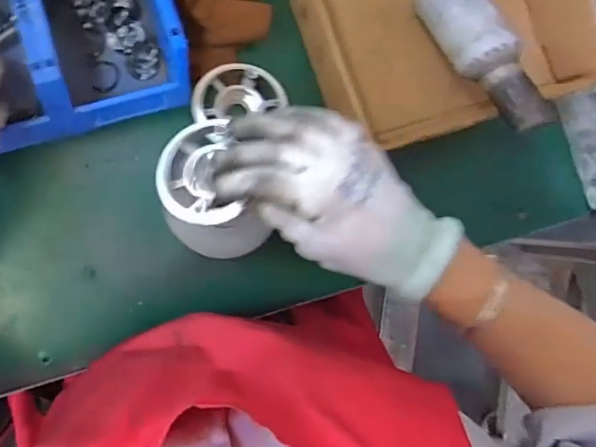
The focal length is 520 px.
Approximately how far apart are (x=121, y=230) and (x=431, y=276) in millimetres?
258

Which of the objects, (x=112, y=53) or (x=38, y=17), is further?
(x=112, y=53)

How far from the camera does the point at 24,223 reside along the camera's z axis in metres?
0.416

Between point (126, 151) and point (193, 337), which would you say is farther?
point (126, 151)

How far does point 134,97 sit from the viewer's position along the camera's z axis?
15.67 inches

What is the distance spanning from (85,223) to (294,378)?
0.778 feet

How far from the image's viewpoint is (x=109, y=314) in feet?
1.461

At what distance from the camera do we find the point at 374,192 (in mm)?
322

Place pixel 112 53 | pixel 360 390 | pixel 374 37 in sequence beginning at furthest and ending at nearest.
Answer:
pixel 374 37 > pixel 112 53 > pixel 360 390

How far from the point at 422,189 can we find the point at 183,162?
0.419 metres

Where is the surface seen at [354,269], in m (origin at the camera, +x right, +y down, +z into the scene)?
(0.031, 0.027, 0.346)

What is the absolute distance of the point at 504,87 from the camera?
17.68 inches

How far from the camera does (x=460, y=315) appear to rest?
0.353m

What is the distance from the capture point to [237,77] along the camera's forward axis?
0.446m

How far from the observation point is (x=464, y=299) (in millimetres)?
354

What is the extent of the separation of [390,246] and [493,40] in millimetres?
222

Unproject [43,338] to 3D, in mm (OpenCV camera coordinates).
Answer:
(-218, 98, 425)

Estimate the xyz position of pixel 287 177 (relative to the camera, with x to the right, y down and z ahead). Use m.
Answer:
(-0.009, -0.029, 0.318)

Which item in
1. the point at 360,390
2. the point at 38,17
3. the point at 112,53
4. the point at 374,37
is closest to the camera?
the point at 360,390

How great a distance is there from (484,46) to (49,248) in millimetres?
401

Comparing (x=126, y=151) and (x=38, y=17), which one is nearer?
(x=38, y=17)

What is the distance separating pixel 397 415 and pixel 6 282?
0.324 meters

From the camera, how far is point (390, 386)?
1.021 ft
